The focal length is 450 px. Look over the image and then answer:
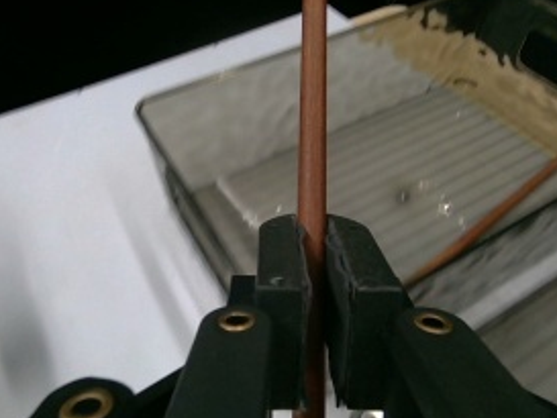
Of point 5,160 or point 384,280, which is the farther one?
point 5,160

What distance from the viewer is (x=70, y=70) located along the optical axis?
18.12 inches

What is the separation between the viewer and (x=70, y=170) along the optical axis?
0.989 ft

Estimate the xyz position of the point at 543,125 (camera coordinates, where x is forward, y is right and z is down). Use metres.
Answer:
(0.316, 0.186, -0.059)

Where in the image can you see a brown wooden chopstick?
[313,127]

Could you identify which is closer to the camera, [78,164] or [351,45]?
[351,45]

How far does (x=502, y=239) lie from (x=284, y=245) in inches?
4.70

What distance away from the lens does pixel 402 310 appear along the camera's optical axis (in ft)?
0.237

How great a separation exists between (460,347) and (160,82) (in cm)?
34.9

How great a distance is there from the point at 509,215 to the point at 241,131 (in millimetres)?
169

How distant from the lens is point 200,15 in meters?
0.507

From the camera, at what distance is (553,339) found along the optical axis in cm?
21.8

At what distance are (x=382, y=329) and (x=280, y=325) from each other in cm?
1.7

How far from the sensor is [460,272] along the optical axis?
6.79 inches

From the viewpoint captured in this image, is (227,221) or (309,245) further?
(227,221)

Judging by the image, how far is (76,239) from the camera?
0.264m

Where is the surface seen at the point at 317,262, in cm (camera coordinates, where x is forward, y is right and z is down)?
(9.4, 0.8, 1.1)

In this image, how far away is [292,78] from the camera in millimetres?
270
